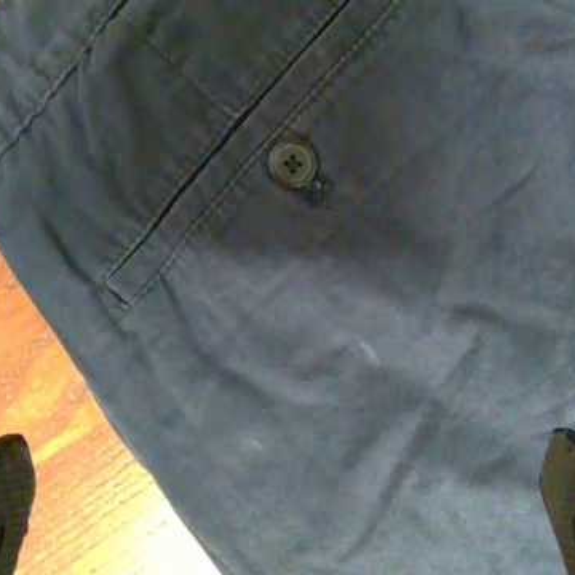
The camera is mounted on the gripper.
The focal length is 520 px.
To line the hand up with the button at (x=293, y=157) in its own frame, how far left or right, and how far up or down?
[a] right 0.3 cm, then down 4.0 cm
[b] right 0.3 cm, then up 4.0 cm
[b] right 0.3 cm, then up 4.0 cm
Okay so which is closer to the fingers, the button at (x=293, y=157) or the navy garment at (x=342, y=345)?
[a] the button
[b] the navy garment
[b] the navy garment
